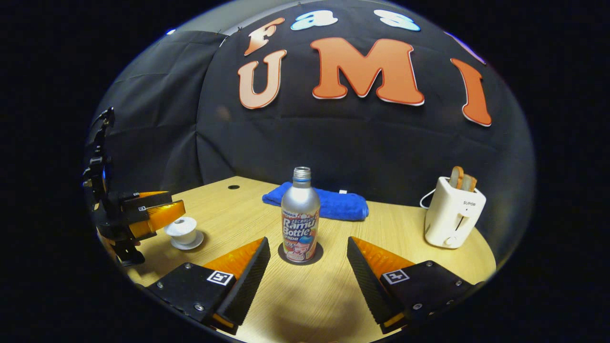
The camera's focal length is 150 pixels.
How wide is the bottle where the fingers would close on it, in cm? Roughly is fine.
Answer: 5
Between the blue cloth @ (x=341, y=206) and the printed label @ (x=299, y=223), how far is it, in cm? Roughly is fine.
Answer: 22
